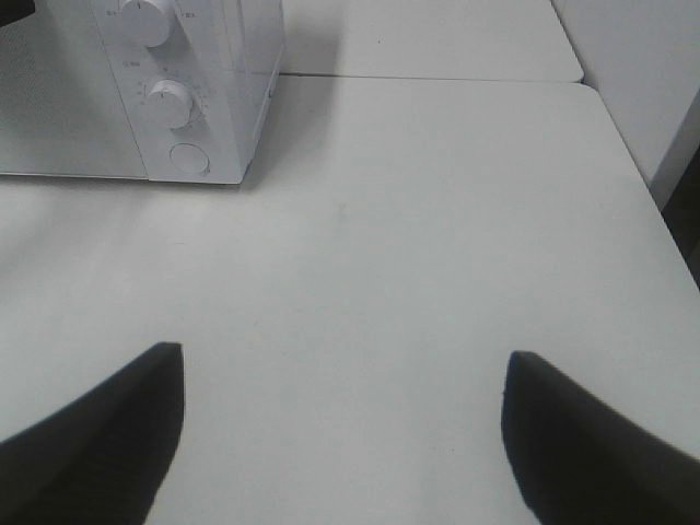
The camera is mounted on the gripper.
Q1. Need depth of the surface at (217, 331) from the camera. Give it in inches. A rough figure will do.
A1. 17 inches

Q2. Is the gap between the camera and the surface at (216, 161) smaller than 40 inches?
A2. Yes

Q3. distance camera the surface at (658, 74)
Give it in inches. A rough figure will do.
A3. 21 inches

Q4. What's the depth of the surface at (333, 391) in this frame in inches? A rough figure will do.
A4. 15 inches

